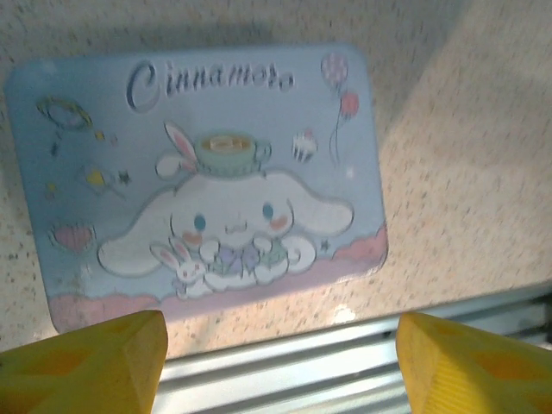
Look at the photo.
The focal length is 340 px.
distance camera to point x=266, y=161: 17.1 cm
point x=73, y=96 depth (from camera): 14.8 cm
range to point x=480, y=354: 6.9 cm
